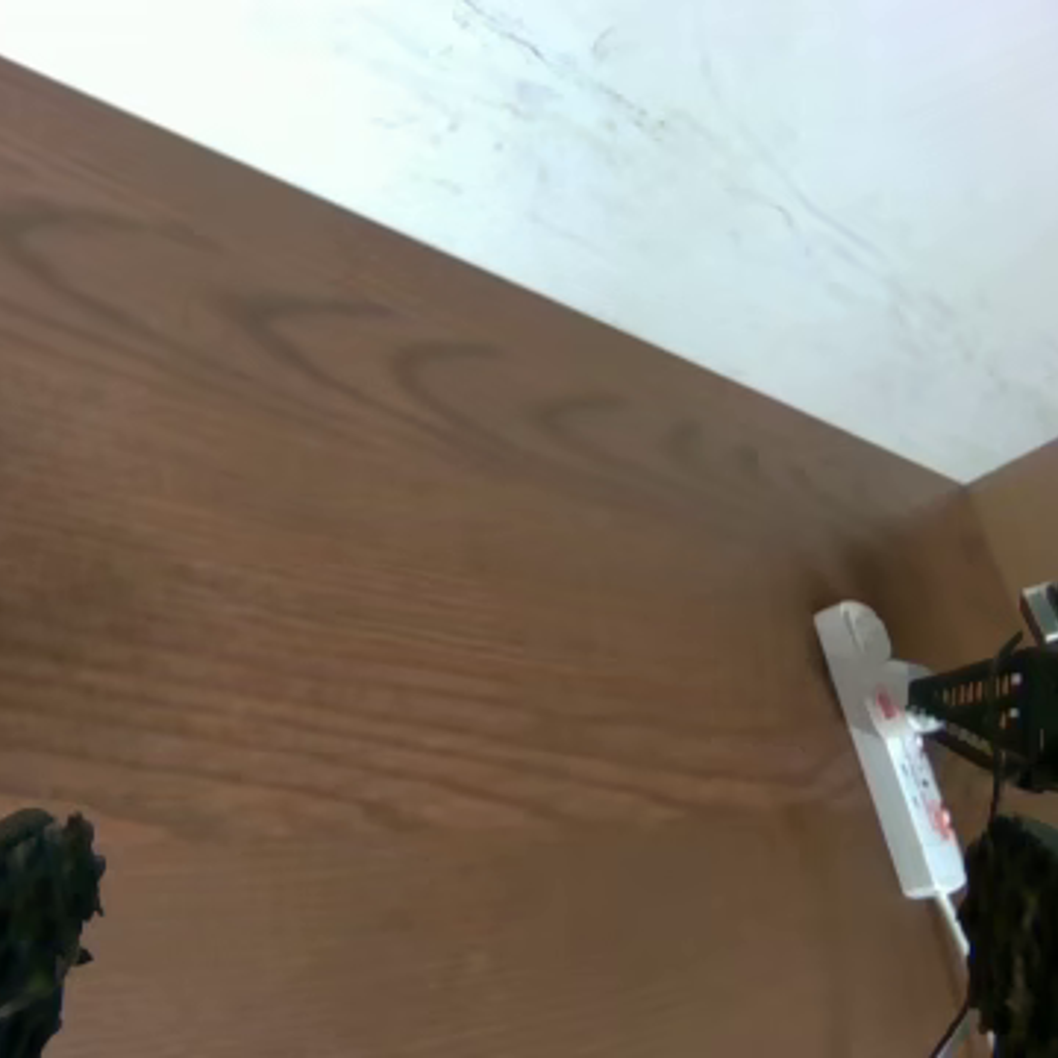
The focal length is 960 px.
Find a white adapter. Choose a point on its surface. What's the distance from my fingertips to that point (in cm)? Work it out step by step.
Where the fingertips would meet: pixel (522, 867), depth ≈ 9.5 cm
White adapter: pixel (871, 677), depth ≈ 67.1 cm
Forward = object depth - fingertip depth = 67.1 - 9.5 = 57.6 cm
Right of the fingertips ≈ 24.0 cm
Down from the fingertips ≈ 7.0 cm
Distance = √(forward² + right² + down²) = √(57.6² + 24.0² + 7.0²) = 62.8 cm
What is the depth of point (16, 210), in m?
0.402
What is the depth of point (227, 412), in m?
0.431
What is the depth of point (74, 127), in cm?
44.2
